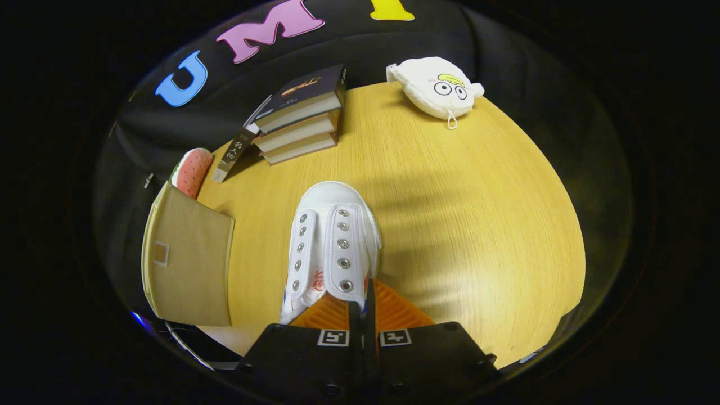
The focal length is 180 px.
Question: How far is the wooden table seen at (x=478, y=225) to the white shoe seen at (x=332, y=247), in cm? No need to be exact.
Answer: 17cm.

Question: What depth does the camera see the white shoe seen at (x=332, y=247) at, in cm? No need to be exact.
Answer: 13cm.

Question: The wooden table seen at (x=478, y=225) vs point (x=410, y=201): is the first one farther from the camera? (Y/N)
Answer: N.

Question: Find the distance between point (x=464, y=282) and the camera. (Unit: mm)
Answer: 168mm.

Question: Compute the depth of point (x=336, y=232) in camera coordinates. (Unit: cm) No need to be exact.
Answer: 14cm.

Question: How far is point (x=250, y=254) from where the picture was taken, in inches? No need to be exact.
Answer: 11in.

